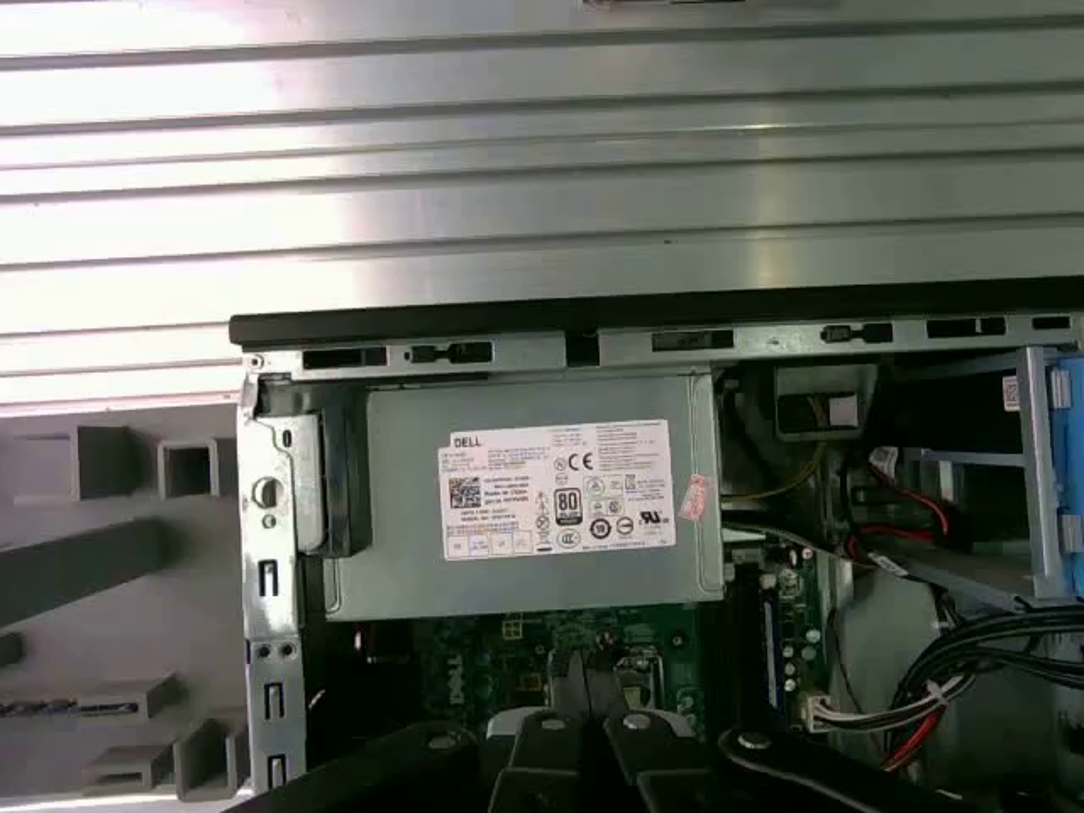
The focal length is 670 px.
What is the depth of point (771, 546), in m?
0.366
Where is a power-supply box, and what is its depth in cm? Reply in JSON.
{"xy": [527, 492], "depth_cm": 22.4}
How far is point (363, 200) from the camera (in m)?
0.384
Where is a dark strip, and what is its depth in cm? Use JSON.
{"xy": [77, 705], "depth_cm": 35.0}
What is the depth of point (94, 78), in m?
0.382
